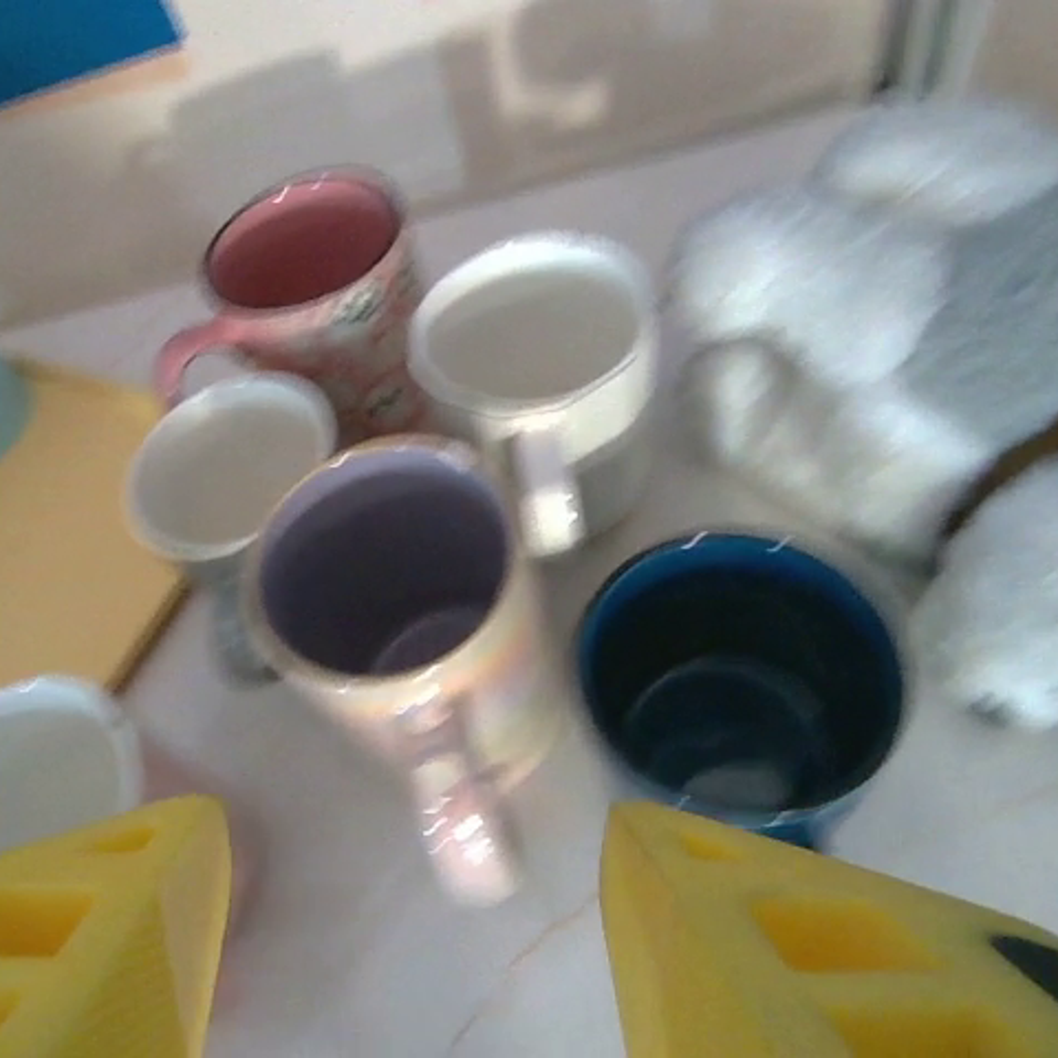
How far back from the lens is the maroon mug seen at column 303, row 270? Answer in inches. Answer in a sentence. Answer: From where the picture was taken, the maroon mug seen at column 303, row 270 is about 15.1 in away.
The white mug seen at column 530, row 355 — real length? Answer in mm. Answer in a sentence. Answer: End to end, the white mug seen at column 530, row 355 spans about 116 mm.
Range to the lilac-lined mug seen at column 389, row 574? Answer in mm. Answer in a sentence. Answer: The lilac-lined mug seen at column 389, row 574 lies at roughly 329 mm from the camera.
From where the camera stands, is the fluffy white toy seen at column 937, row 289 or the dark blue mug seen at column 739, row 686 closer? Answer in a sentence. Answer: Of the fluffy white toy seen at column 937, row 289 and the dark blue mug seen at column 739, row 686, the shallower in depth is the fluffy white toy.
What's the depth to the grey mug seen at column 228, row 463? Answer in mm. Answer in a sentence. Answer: The depth of the grey mug seen at column 228, row 463 is 332 mm.
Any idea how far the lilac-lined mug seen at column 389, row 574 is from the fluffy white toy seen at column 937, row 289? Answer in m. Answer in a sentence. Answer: The straight-line distance between the lilac-lined mug seen at column 389, row 574 and the fluffy white toy seen at column 937, row 289 is 0.202 m.
